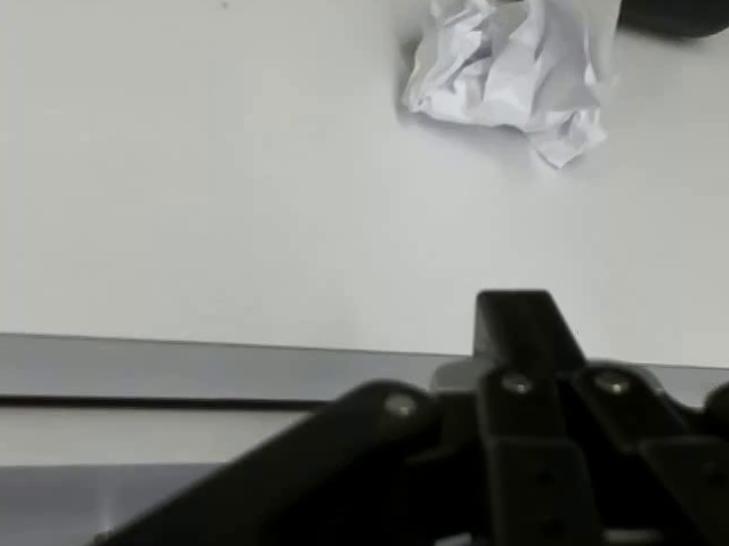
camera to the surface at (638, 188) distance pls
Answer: Roughly 37.4 centimeters.
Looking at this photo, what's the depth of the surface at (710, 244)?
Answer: Roughly 37.6 centimeters.
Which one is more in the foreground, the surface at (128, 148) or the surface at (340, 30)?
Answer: The surface at (128, 148).
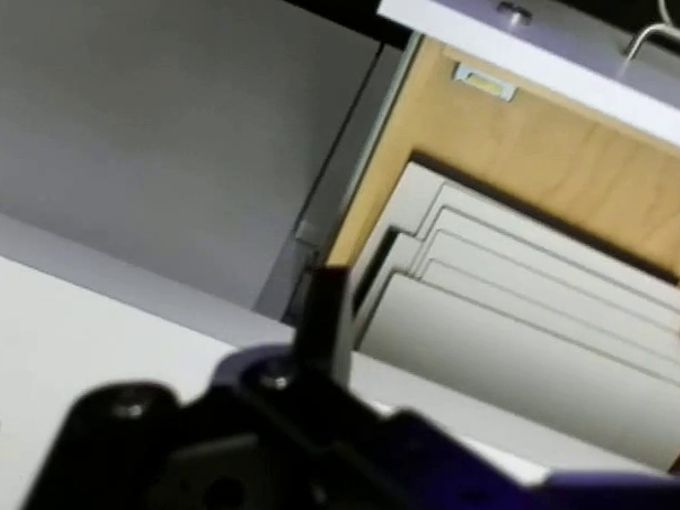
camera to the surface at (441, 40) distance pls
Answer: Roughly 46.0 centimeters.
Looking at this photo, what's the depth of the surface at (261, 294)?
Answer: Roughly 60.3 centimeters.
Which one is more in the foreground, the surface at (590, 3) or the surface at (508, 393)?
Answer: The surface at (508, 393).
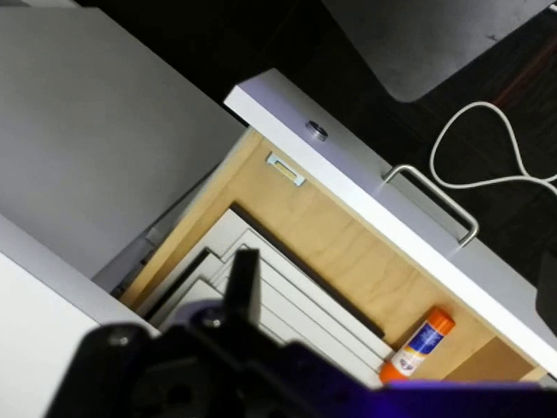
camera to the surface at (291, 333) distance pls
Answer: Roughly 59.2 centimeters.
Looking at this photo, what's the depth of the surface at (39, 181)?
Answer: Roughly 59.2 centimeters.
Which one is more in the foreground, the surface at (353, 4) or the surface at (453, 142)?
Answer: The surface at (353, 4).
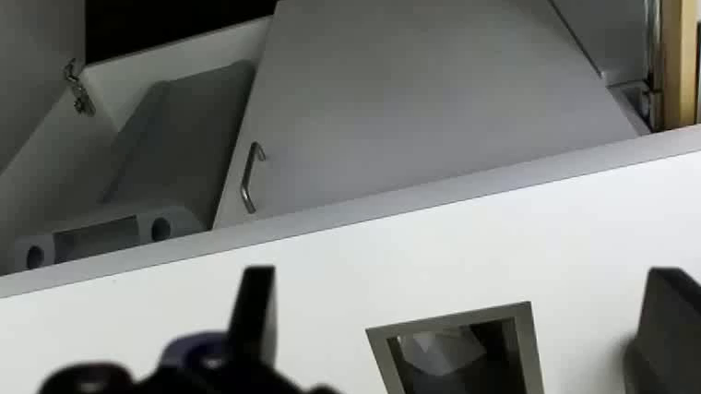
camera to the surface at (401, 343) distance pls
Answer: Roughly 69.7 centimeters.
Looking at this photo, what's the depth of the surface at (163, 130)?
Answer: Roughly 111.8 centimeters.
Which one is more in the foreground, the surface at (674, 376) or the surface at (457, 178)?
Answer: The surface at (674, 376).
